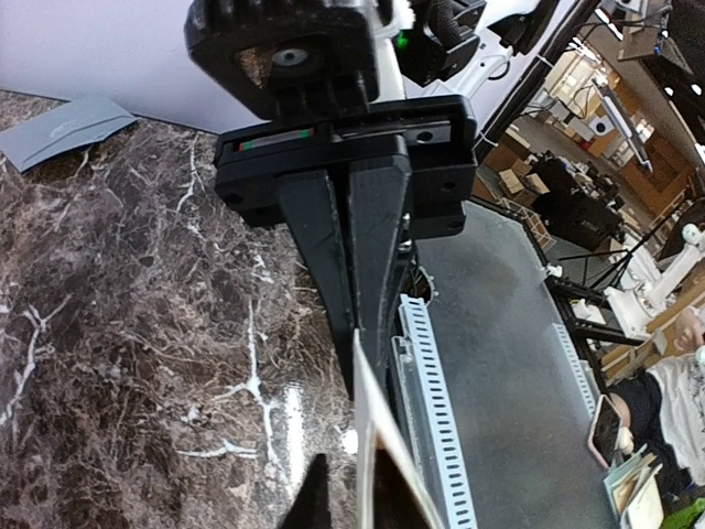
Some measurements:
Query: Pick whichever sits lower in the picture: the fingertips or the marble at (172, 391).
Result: the fingertips
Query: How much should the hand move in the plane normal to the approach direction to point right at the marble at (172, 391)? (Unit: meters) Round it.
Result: left by 0.16 meters; down by 0.14 meters
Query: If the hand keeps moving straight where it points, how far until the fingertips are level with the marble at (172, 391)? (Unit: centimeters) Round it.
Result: approximately 17 centimeters
